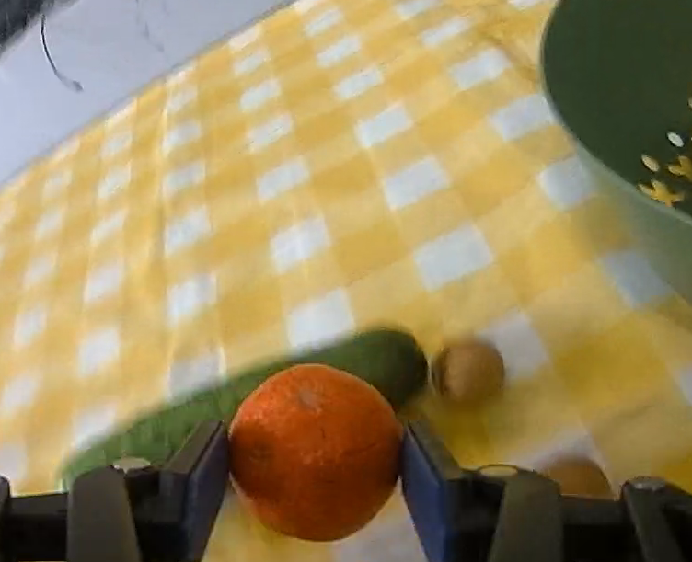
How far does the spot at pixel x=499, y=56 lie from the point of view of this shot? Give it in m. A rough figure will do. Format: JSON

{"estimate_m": 0.36}

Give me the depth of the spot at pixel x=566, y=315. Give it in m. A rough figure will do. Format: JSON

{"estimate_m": 0.23}

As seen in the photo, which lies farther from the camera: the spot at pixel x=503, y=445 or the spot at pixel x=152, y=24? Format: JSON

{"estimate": "spot at pixel x=152, y=24"}

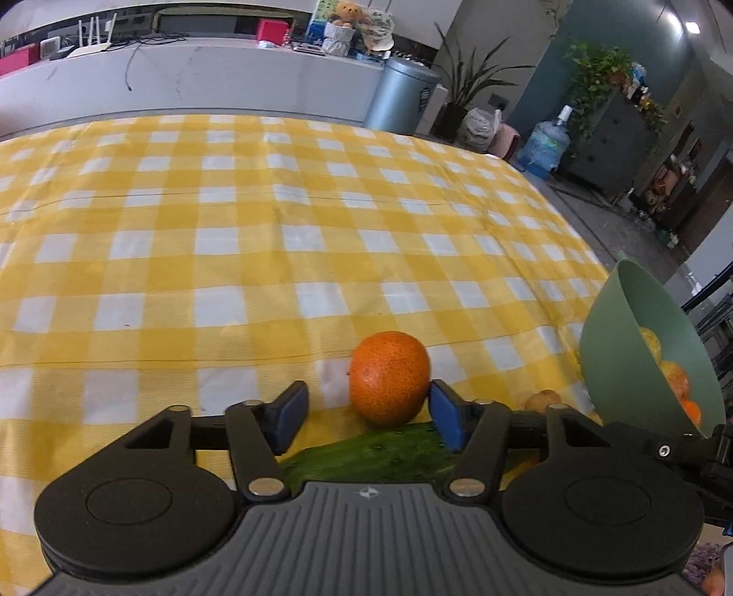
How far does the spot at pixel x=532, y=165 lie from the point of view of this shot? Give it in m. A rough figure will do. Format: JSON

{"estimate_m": 2.06}

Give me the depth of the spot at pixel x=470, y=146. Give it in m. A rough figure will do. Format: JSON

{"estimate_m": 1.87}

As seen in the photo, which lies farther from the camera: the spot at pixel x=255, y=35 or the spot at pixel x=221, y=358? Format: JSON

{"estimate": "spot at pixel x=255, y=35"}

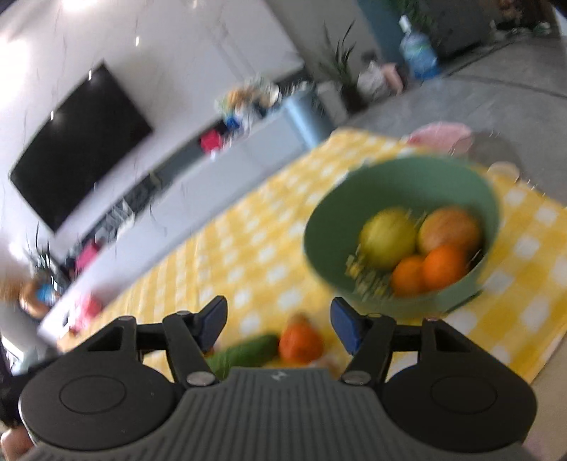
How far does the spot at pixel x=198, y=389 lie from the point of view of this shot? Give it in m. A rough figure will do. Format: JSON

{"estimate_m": 0.05}

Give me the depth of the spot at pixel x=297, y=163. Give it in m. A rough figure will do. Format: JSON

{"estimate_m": 0.61}

